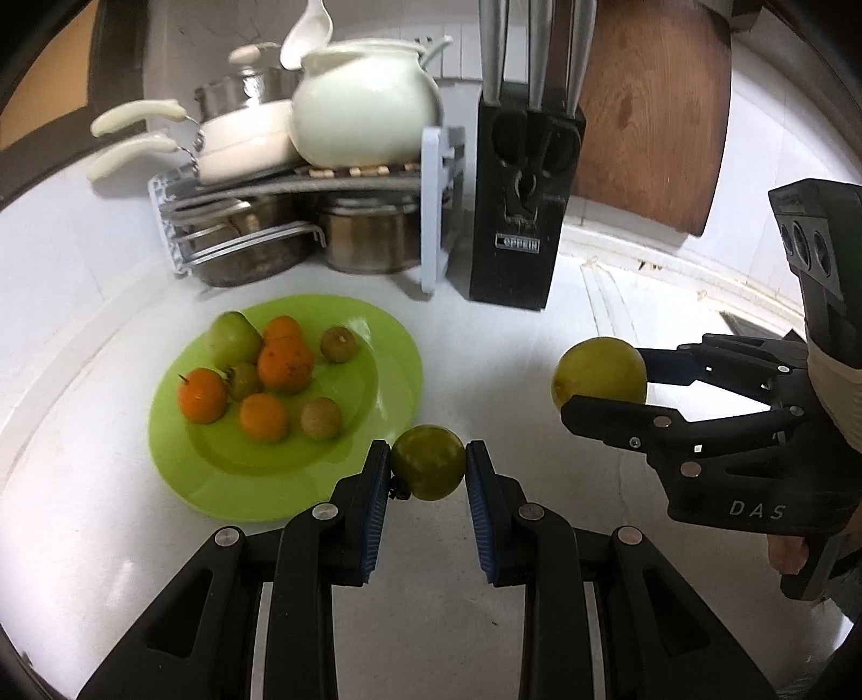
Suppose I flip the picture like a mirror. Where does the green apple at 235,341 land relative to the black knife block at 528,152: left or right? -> right
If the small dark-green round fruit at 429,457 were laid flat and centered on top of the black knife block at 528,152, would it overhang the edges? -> no
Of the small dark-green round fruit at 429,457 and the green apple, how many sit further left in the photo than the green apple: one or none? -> none
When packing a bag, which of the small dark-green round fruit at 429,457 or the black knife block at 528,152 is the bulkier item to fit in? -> the black knife block
